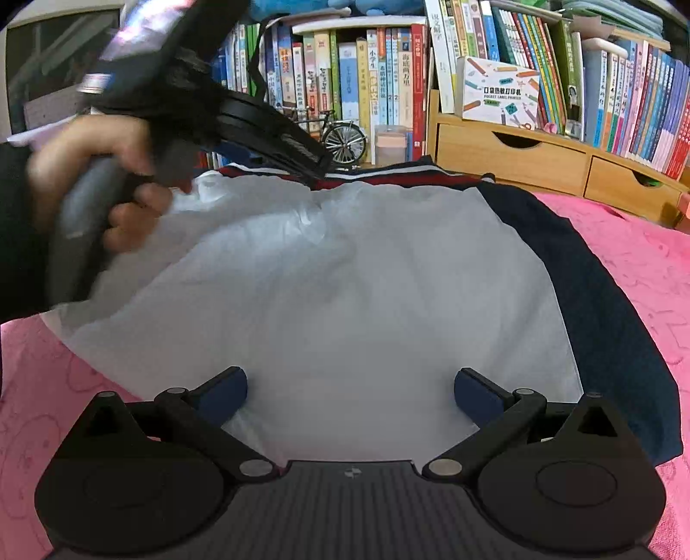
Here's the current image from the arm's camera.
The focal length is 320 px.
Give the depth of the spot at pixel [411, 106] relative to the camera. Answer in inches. The camera is 16.0 in from the spot at pixel [411, 106].
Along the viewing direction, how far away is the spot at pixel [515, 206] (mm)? Roughly 224 mm.
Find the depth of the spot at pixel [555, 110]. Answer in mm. Depth: 370 mm.
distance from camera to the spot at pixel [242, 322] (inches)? About 6.6 in.
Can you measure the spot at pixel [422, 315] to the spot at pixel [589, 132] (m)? Looks like 0.452 m.
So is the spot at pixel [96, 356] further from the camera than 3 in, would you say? yes
